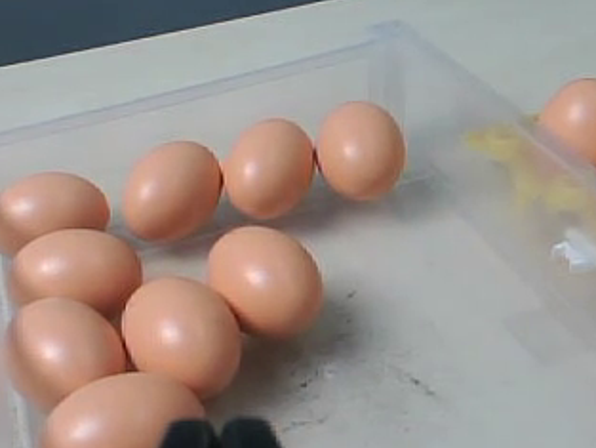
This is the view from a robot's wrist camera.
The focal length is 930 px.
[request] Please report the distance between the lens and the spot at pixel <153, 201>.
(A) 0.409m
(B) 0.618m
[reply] A
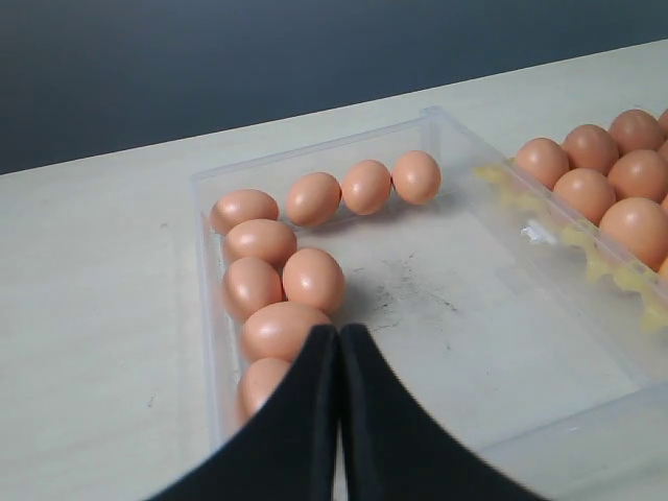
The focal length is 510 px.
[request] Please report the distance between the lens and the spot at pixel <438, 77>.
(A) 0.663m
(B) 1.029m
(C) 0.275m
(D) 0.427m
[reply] B
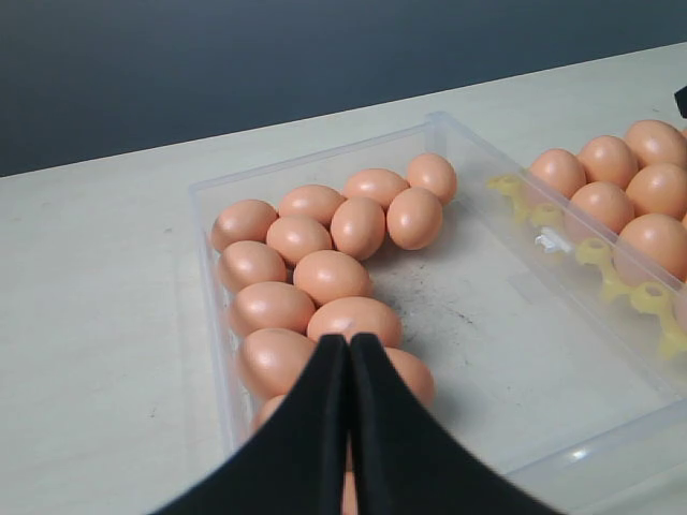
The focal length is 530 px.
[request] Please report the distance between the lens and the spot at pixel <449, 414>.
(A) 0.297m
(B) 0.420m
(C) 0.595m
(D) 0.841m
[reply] A
